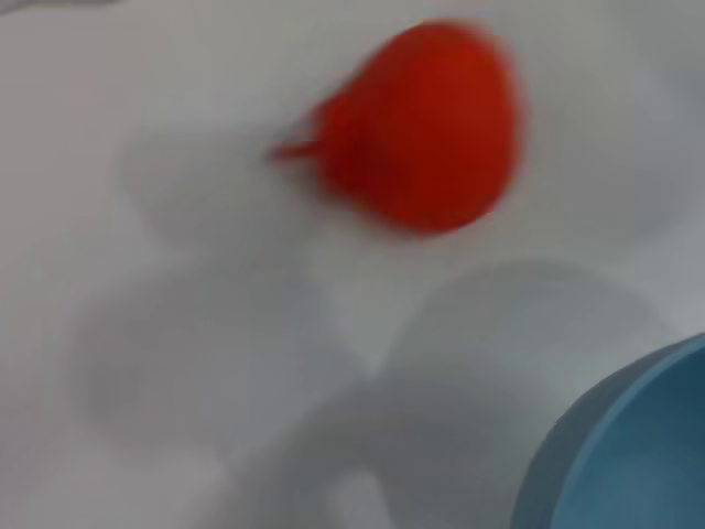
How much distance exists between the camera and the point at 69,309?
284mm

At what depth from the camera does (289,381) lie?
0.927 ft

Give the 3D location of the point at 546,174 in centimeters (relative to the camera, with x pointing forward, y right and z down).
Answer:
(31.2, 9.3, -4.3)

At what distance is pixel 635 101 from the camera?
0.323 meters

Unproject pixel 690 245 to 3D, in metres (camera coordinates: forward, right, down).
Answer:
(0.308, 0.157, -0.010)

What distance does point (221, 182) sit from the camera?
30.3 cm

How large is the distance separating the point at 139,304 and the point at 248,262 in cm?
4.9

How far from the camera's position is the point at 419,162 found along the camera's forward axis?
0.262 meters

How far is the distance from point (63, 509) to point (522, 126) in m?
0.257

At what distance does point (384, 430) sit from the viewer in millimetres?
280

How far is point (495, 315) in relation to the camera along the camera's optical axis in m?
0.295

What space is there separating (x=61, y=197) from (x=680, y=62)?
0.297m

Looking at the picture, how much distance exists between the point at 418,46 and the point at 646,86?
132mm

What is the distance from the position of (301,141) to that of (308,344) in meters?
0.091

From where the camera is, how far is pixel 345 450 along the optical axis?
0.278 meters

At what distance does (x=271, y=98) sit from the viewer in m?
0.314

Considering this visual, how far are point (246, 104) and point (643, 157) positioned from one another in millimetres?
187

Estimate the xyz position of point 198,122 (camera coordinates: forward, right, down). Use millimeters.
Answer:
(309, -67, -66)
